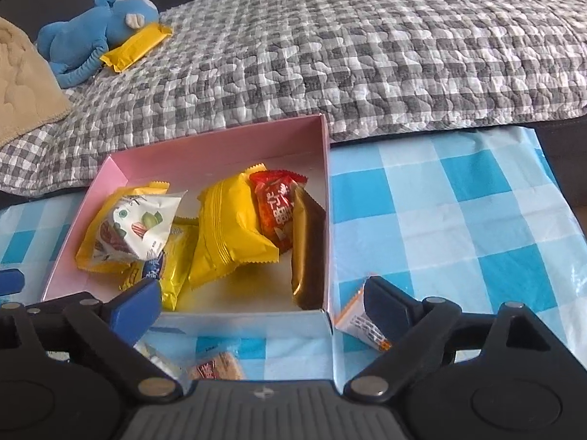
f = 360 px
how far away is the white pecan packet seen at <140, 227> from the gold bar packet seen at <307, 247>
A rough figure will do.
That's roughly 13 centimetres.
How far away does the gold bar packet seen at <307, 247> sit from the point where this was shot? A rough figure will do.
25 centimetres from the camera.
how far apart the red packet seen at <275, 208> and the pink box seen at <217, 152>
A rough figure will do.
My estimate is 12 centimetres.
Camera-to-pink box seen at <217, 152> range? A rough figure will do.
Approximately 38 centimetres.
